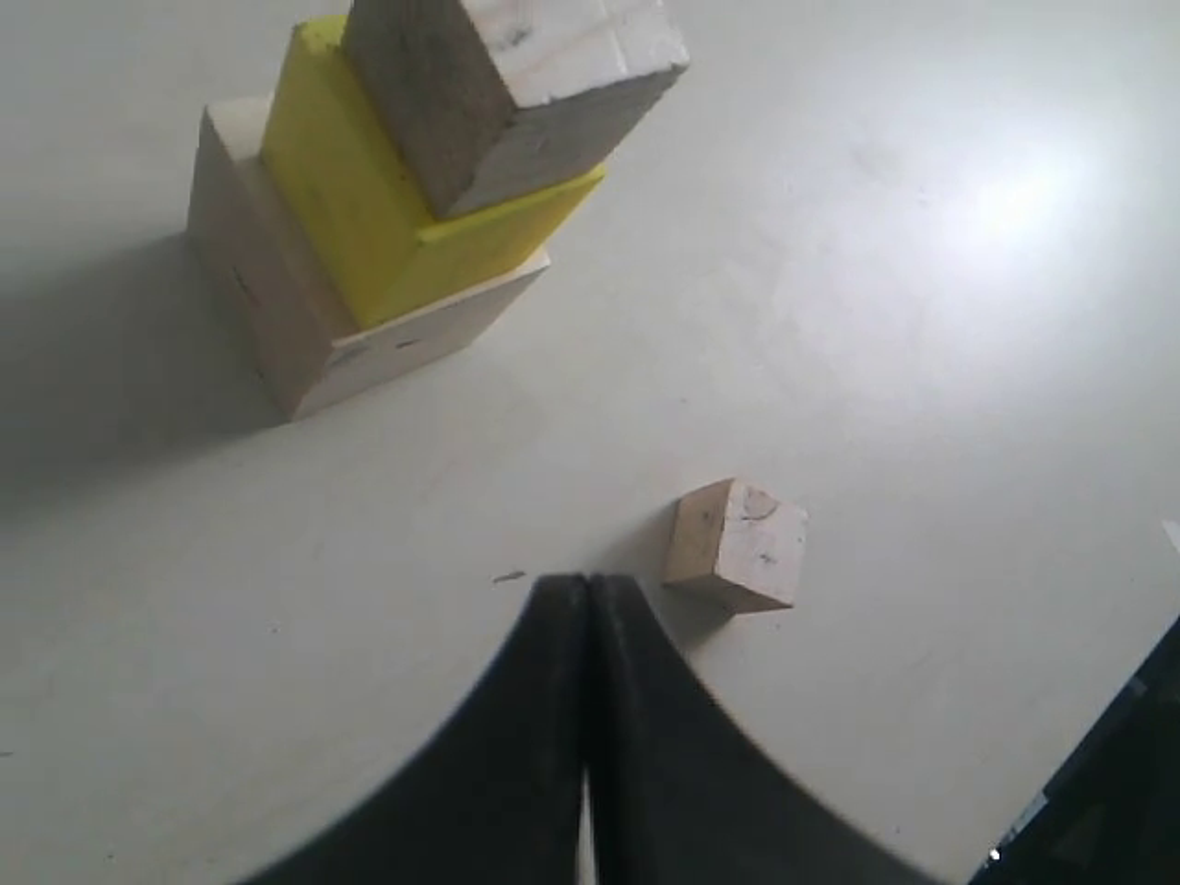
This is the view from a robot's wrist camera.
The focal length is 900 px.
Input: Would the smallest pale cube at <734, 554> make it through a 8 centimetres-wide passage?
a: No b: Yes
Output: b: Yes
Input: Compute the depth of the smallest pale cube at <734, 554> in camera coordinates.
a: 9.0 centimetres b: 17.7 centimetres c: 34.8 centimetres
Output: c: 34.8 centimetres
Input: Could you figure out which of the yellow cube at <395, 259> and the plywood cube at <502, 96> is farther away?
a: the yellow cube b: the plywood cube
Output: a: the yellow cube
